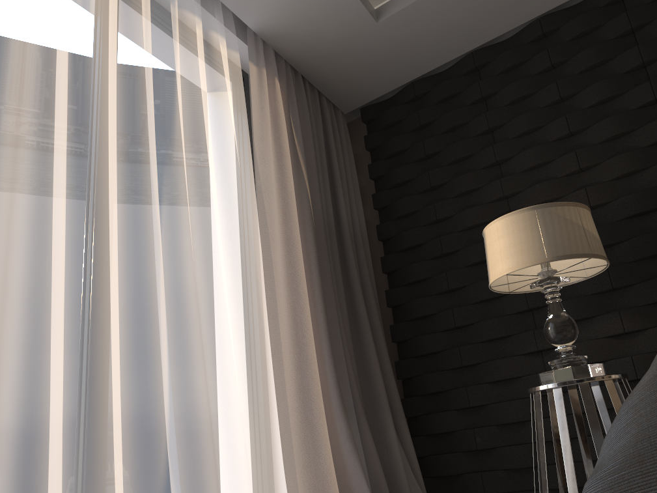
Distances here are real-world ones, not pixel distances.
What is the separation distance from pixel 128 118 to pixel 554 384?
174cm

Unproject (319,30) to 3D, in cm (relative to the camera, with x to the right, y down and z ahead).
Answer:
(-4, -110, 293)

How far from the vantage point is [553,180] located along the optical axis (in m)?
2.71

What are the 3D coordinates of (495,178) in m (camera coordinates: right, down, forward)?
(0.88, -0.36, 2.95)

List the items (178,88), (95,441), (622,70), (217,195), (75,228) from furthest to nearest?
1. (622,70)
2. (217,195)
3. (178,88)
4. (75,228)
5. (95,441)

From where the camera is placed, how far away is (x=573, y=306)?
99.4 inches

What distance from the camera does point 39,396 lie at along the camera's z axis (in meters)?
1.49

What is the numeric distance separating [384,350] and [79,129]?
6.02 ft

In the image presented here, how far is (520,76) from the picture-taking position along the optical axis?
2.97 meters

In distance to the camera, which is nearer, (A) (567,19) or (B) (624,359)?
(B) (624,359)

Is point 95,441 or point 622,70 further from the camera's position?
point 622,70

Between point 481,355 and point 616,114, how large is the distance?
4.34ft

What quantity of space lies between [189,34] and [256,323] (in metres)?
1.25

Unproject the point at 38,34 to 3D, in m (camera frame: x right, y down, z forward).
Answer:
(-0.86, -0.63, 1.81)

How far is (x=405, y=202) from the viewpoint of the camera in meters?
3.25

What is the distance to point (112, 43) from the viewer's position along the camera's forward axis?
201 cm

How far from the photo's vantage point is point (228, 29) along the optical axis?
2789 millimetres

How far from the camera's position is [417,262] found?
3118 mm

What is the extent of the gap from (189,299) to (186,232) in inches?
9.6

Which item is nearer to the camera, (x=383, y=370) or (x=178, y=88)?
(x=178, y=88)

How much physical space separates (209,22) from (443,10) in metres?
1.14

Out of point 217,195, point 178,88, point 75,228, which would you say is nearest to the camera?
point 75,228

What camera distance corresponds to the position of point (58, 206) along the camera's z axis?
1657 mm
